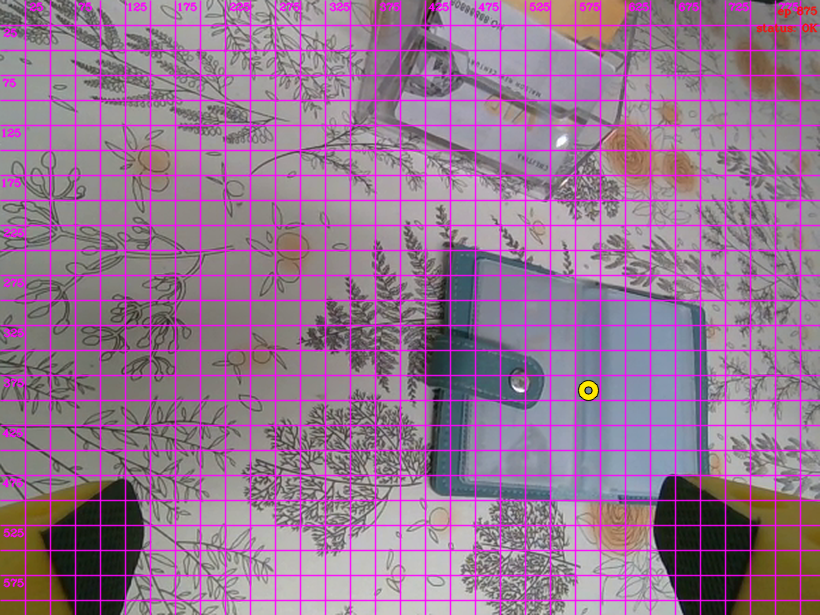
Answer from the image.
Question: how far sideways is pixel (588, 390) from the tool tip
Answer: right by 89 mm

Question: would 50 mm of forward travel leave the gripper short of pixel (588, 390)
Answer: yes

